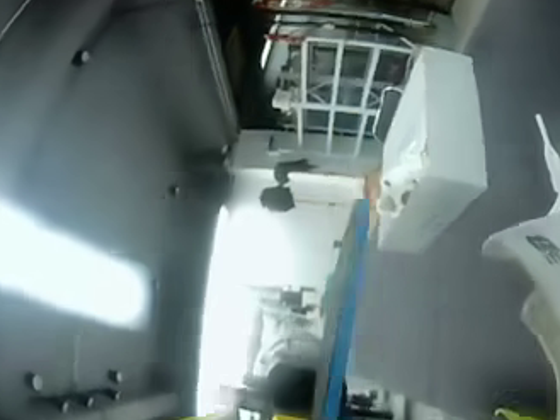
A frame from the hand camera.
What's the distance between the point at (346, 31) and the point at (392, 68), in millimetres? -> 956 mm
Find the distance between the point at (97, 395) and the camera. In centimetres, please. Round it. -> 282 cm
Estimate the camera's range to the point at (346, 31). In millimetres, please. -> 3421 mm
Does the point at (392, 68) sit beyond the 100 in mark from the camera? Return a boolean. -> True
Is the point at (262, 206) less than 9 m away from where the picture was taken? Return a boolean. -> True
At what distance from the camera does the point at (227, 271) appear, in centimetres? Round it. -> 510 cm
